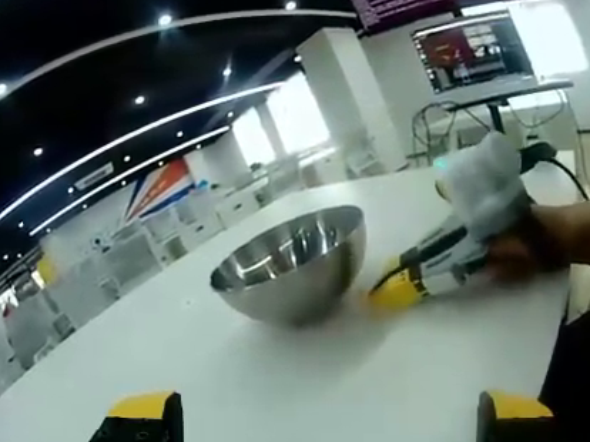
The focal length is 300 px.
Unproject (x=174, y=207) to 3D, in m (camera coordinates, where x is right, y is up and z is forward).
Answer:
(-1.030, 0.132, 2.444)

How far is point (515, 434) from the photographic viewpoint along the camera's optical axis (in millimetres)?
54

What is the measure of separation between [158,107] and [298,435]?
5291 millimetres

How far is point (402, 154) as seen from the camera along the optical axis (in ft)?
14.746

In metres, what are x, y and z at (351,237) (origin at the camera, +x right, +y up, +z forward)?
(0.055, -0.016, 0.295)

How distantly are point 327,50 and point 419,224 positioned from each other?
4479 mm

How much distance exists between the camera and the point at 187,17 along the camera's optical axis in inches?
100.34

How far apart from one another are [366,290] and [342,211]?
0.353ft

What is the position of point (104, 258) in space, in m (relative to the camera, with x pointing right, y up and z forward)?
(-1.509, -0.250, 2.030)

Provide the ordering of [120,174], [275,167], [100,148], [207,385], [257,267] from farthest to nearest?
[120,174] > [100,148] > [275,167] > [257,267] > [207,385]

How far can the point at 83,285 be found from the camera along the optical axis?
1834 millimetres

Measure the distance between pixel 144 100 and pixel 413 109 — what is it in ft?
13.610

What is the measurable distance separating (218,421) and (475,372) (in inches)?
9.17

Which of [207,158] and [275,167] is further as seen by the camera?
[207,158]

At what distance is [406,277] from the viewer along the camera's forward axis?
10.69 inches

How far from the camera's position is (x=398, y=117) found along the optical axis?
4.503 meters

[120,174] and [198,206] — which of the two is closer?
[198,206]

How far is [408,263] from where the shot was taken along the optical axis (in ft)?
0.966

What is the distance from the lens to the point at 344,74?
4069 millimetres

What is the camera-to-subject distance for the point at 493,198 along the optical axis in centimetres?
20.2

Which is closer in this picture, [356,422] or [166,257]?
[356,422]

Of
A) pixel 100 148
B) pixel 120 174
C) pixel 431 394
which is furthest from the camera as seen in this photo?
pixel 120 174

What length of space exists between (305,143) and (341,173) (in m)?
2.077
